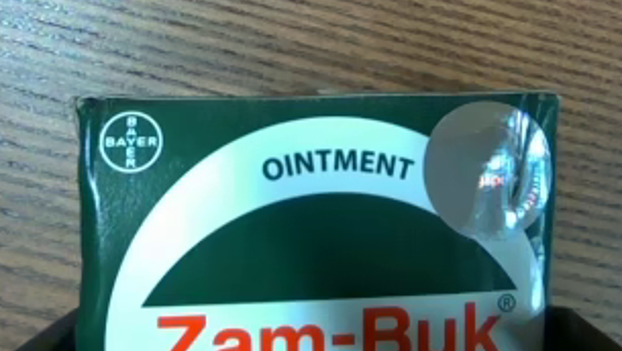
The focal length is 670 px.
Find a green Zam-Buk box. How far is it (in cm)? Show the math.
Position in the image: (317, 229)
Opposite edges: (84, 281), (547, 281)
Size in pixels = 547 − 84 = 463 px
Physical size ≈ 5.9 cm
Distance from the camera = focal length × physical size ÷ size in pixels = 670 × 5.9 ÷ 463 = 8.5 cm
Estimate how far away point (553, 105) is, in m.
0.09
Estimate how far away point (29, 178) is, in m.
0.11
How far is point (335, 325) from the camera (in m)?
0.08
